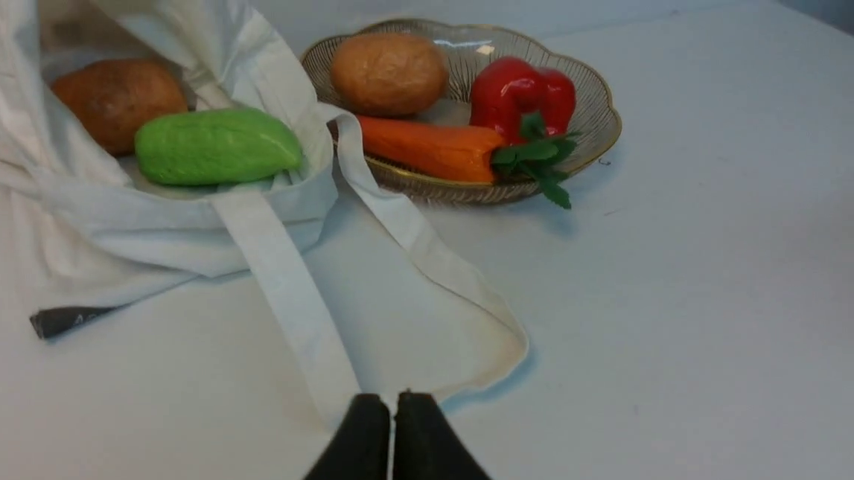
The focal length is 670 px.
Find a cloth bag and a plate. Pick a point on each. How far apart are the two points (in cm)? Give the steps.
Cloth bag: at (118, 239), depth ~ 35.1 cm
Plate: at (475, 43), depth ~ 58.7 cm
Offset in the image plane ~ 28.6 cm
Depth offset = 58.7 - 35.1 = 23.6 cm
Distance = sqrt(offset in the image plane**2 + depth offset**2) = sqrt(28.6**2 + 23.6**2) = 37.1 cm
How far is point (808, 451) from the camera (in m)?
0.34
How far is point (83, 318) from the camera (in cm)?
35.3
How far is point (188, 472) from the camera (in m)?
0.30
